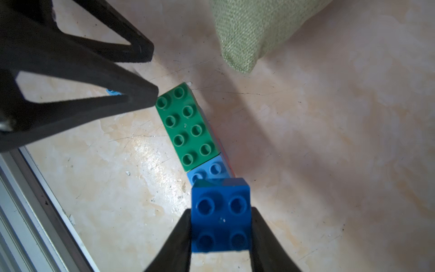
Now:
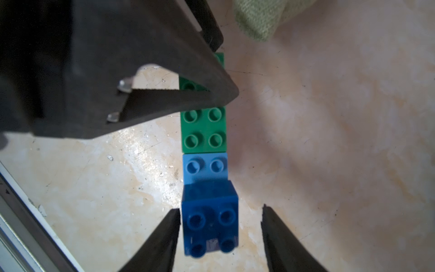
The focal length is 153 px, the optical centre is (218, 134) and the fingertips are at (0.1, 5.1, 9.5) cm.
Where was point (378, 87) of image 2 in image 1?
[376, 99]
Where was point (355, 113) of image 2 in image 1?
[354, 125]
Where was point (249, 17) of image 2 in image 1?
[233, 55]
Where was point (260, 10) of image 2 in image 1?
[241, 50]
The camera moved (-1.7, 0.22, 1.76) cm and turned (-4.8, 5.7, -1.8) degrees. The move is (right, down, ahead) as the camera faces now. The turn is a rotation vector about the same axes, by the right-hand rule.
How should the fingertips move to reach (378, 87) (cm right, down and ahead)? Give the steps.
In image 1: (376, 99)
Lens distortion: small
Corrected for the turn = (376, 99) rotated by (4.8, -5.7, 1.8) degrees = (351, 94)
Disparity in x = 351 - 378 = -27 px
Pixels from centre = 351 - 218 = 133 px
Depth = (focal length * move right - pixels from centre * move ahead) / disparity = (153 * (-1.7) - 133 * 1.76) / (-27) = (-260.1 - 234.08) / (-27) = -494.18 / (-27) = 18.3 cm
Right of the camera ~ 19.2 cm
Down from the camera ~ -5.2 cm
From the fingertips = (right, down, depth) - fingertips = (19.2, -5.2, 18.3) - (0.1, 5.1, 9.5) = (19.1, -10.3, 8.8) cm
If I closed now, would that point be between the fingertips? no
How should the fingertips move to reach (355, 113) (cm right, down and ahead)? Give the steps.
In image 1: (354, 125)
Lens distortion: small
Corrected for the turn = (354, 125) rotated by (4.8, -5.7, 1.8) degrees = (330, 117)
Disparity in x = 330 - 355 = -25 px
Pixels from centre = 330 - 218 = 112 px
Depth = (focal length * move right - pixels from centre * move ahead) / disparity = (153 * (-1.7) - 112 * 1.76) / (-25) = (-260.1 - 197.12) / (-25) = -457.22 / (-25) = 18.3 cm
Right of the camera ~ 16.4 cm
Down from the camera ~ -2.3 cm
From the fingertips = (right, down, depth) - fingertips = (16.4, -2.3, 18.3) - (0.1, 5.1, 9.5) = (16.3, -7.4, 8.8) cm
If I closed now, would that point be between the fingertips? no
